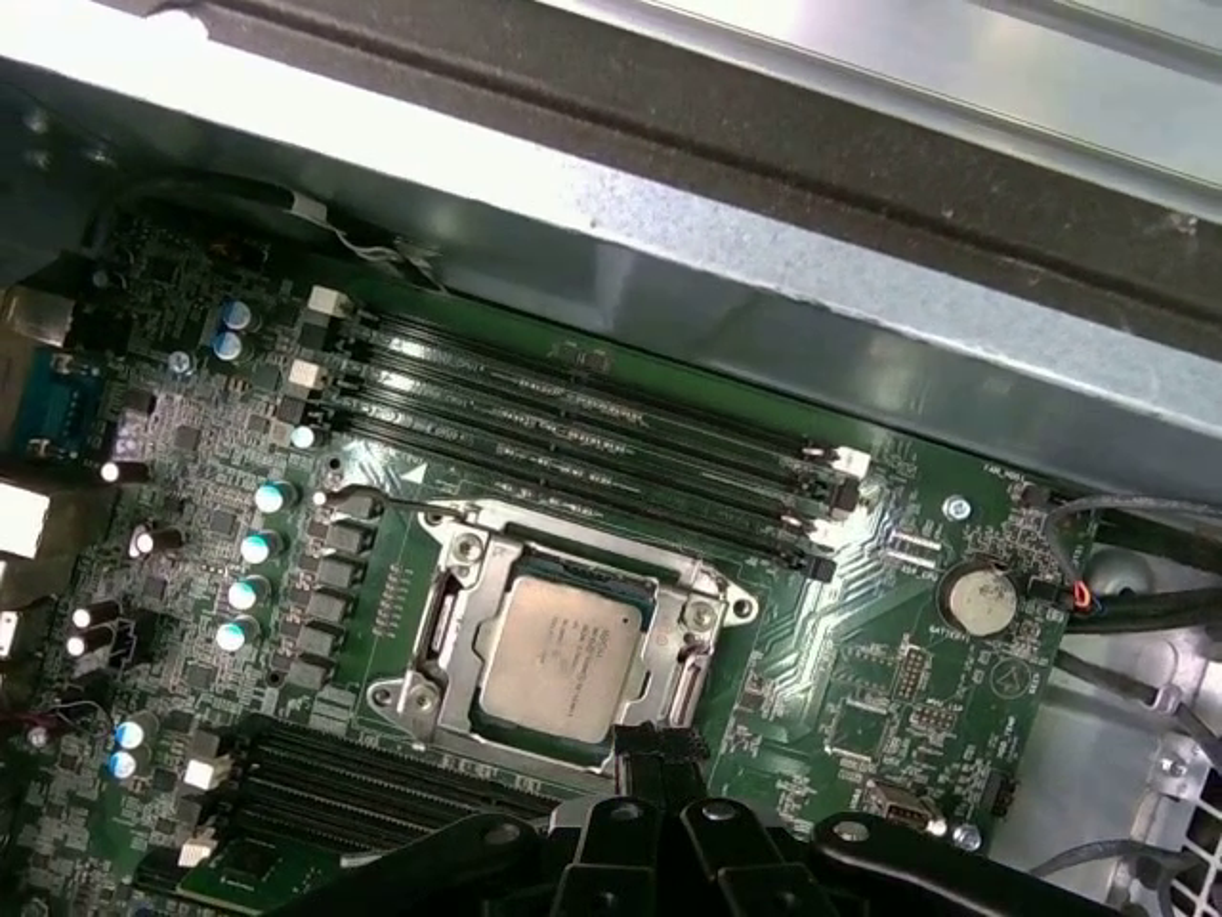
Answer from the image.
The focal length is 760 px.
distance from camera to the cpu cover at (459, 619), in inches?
8.5 in
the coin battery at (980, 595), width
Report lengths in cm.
2.3 cm
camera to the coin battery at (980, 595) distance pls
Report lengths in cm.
22.0 cm
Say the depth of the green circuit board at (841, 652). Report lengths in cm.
22.7 cm
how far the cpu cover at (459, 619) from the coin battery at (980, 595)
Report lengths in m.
0.152 m
